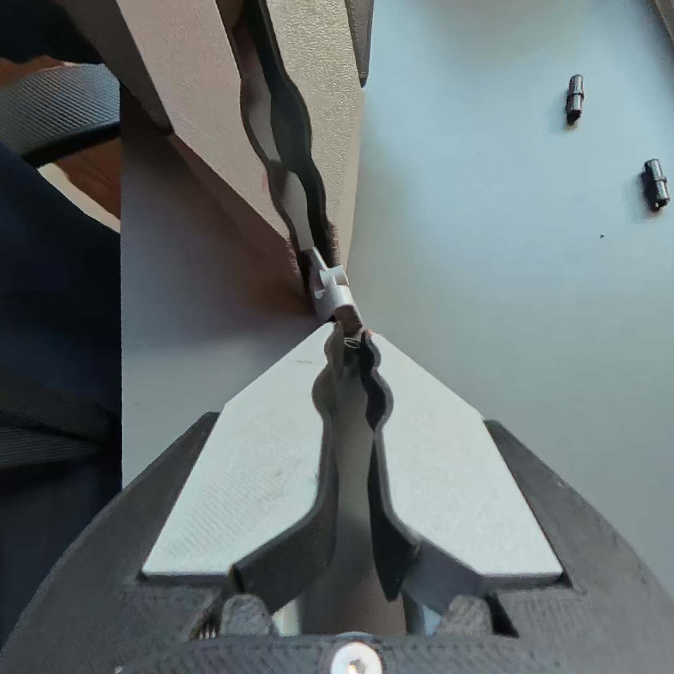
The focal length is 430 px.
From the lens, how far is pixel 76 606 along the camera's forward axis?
0.058 m

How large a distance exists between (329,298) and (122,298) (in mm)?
105

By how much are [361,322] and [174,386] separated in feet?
0.271

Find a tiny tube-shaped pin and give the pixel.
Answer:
(351, 343)

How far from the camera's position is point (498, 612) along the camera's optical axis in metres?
0.056

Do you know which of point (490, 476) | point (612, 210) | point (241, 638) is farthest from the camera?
point (612, 210)

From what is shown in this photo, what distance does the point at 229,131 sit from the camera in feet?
0.447

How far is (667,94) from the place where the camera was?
0.512 feet

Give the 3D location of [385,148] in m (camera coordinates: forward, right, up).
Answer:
(0.184, 0.021, 0.076)

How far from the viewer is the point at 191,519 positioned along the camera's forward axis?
7.1 cm

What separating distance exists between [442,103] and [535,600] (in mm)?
183

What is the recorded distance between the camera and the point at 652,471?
0.386 feet

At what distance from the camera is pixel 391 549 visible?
2.72 inches

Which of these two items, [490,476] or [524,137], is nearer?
[490,476]

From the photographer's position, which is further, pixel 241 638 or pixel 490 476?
pixel 490 476

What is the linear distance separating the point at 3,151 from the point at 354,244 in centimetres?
17.9

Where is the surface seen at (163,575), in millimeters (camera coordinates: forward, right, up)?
(62, -25, -36)

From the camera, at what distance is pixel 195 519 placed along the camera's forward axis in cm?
7.1
